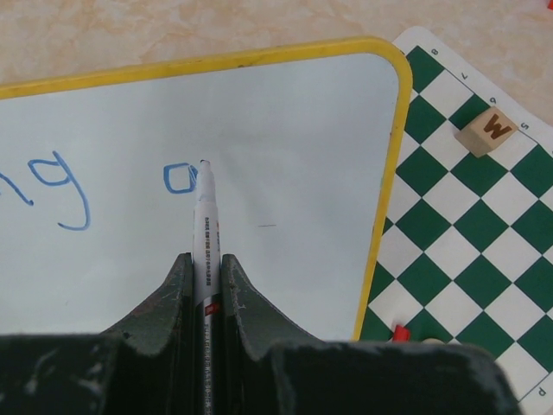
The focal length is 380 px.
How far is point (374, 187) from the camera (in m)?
0.211
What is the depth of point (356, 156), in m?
0.198
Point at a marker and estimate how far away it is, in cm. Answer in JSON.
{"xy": [206, 251], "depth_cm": 13.1}
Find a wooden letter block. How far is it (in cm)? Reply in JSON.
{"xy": [492, 127], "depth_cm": 33.2}
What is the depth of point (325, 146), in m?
0.195
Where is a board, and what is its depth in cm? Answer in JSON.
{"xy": [479, 283], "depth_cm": 34.6}
